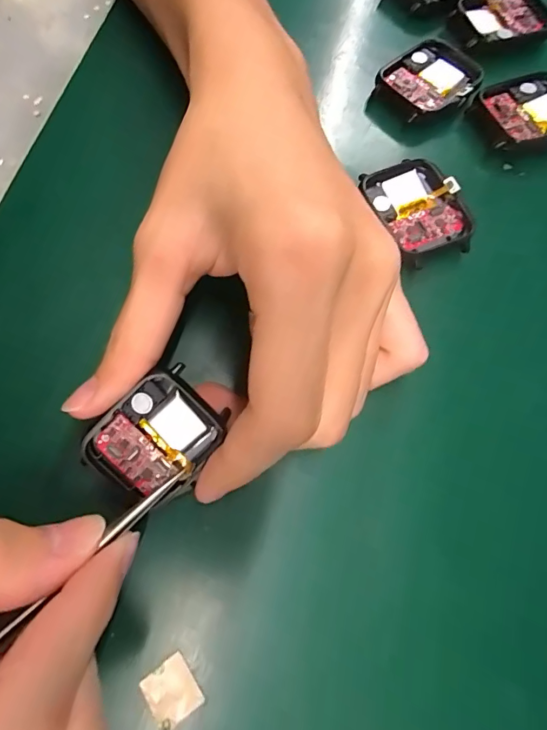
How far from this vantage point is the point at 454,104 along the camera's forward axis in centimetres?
19.3

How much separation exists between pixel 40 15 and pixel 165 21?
150.2cm

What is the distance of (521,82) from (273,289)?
7.55 inches

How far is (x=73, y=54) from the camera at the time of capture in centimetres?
106.3

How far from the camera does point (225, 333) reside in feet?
0.565

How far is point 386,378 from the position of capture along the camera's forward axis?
6.29 inches

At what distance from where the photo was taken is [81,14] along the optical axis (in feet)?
3.484

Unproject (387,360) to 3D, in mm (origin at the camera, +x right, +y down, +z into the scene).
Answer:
(37, -5, 156)

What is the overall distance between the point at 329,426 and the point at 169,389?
0.171 feet

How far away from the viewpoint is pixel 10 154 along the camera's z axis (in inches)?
37.61

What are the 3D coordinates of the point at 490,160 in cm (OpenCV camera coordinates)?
(10.0, -10.3, 20.3)

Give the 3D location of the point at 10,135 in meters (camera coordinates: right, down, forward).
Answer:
(-0.752, -0.663, 0.947)

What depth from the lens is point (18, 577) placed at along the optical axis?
106mm

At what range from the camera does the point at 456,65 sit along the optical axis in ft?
0.649

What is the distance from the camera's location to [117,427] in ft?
0.453
